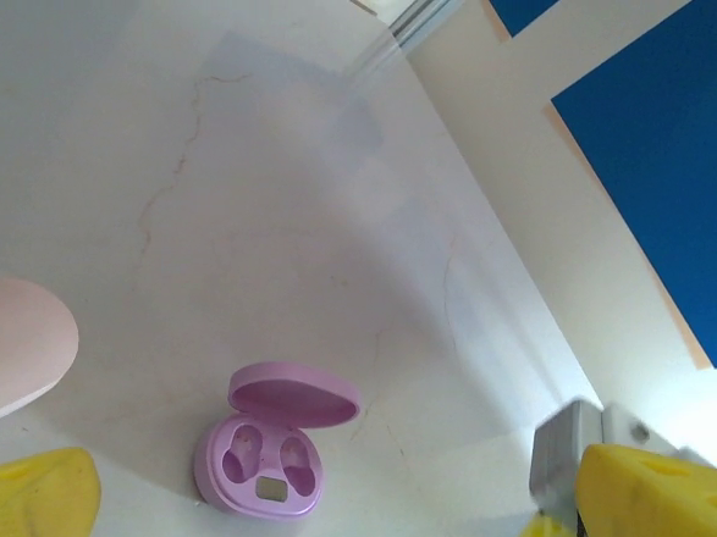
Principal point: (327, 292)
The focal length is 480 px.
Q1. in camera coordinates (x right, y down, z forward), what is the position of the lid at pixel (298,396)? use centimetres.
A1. [-1.2, 4.1, 19.1]

